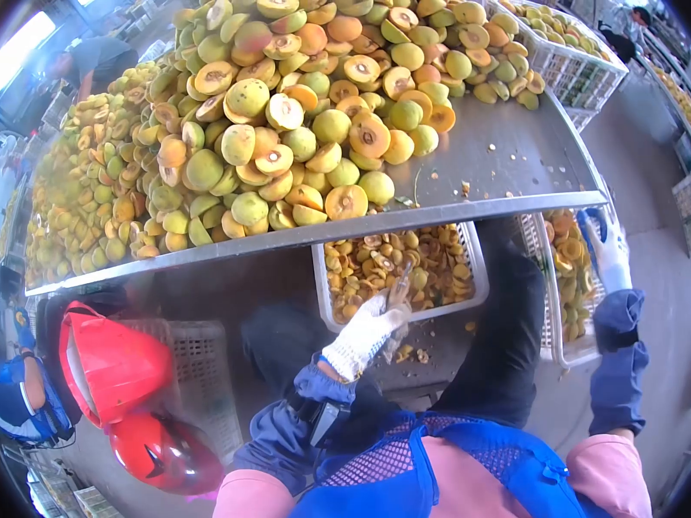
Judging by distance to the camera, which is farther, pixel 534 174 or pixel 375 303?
pixel 534 174

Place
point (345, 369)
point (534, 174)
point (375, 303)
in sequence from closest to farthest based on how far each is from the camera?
point (345, 369) < point (375, 303) < point (534, 174)

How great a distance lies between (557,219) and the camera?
0.669 m

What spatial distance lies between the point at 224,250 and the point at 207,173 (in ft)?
0.421

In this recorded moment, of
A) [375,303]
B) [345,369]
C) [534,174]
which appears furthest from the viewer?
[534,174]

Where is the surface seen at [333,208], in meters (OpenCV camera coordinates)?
(-0.018, -0.079, 0.416)

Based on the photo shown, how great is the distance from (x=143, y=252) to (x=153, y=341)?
11.55 inches

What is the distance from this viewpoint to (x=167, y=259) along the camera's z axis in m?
0.421

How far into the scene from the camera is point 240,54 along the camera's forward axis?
32.3cm

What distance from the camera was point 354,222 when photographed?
0.388m

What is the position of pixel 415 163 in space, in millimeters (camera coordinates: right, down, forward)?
(132, -180, 468)

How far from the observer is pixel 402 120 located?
0.412m

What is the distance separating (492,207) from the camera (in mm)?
364

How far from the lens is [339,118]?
386 mm

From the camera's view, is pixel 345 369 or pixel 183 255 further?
pixel 183 255

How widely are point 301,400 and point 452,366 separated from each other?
22.37 inches

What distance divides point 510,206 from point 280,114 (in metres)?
0.386

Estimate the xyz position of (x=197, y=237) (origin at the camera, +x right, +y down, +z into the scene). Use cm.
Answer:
(-25.6, -3.6, 40.9)

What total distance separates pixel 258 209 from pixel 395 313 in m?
0.249

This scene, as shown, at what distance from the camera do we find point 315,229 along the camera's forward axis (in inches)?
15.31

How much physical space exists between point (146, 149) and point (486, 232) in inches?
40.57

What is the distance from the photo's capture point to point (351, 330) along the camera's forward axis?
33.2 cm
